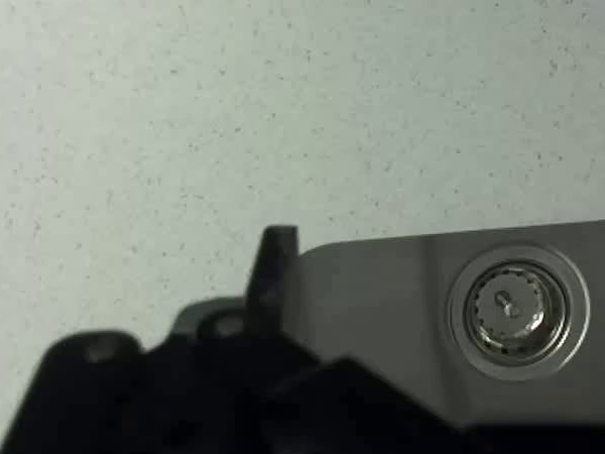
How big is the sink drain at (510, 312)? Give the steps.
True span ≈ 11.3 cm
Opposite edges: (450, 312), (588, 312)
Span in the image = 588 - 450 = 138 px
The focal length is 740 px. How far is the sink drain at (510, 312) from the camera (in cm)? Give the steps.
Distance = focal length × true span / span in the image = 740 × 11.3 / 138 = 60.6 cm
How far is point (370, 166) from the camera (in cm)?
43.1
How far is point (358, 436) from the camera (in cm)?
8.5
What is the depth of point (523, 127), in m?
0.43
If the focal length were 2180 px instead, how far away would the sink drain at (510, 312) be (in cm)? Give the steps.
Distance = focal length × true span / span in the image = 2180 × 11.3 / 138 = 178.5 cm
